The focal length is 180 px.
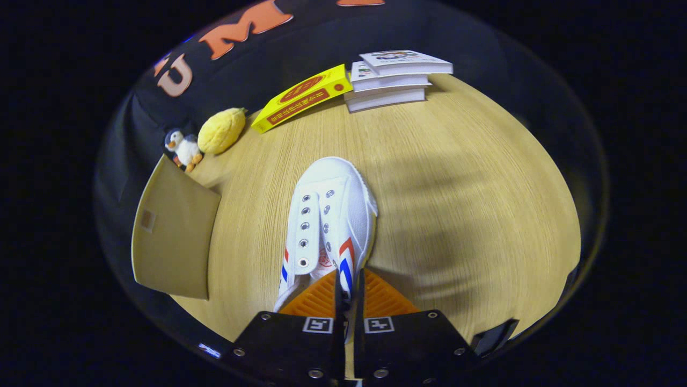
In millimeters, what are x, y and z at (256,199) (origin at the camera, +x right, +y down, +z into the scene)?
(-152, -3, 261)

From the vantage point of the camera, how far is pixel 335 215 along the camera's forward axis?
0.478 feet

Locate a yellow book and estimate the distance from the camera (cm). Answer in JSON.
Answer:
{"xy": [301, 98], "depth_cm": 29.9}

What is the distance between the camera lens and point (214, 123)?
1.100 feet

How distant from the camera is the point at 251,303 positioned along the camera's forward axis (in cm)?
16.6

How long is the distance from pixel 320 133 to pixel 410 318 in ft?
1.059

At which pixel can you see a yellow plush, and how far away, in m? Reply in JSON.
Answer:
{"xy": [221, 130], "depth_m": 0.352}

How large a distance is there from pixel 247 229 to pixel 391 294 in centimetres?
22.9

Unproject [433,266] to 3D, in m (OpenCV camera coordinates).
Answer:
(0.075, 0.068, 0.136)

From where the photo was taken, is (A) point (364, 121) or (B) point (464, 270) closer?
(B) point (464, 270)

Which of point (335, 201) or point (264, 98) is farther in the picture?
point (264, 98)

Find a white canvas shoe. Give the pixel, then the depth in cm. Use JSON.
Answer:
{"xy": [328, 214], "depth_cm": 15.0}

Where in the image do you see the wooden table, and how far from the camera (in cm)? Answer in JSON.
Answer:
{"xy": [455, 204], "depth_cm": 16.1}

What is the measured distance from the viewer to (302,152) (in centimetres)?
28.3

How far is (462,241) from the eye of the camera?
0.453 feet

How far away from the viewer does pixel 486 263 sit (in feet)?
0.381

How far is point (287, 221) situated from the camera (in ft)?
0.714

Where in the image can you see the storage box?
(172,236)

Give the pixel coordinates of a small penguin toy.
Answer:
(184, 149)

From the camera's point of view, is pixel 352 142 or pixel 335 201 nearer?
pixel 335 201

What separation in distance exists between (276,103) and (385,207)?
0.402 meters

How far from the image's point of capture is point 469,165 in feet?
0.585

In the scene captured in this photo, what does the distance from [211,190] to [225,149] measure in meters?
0.166
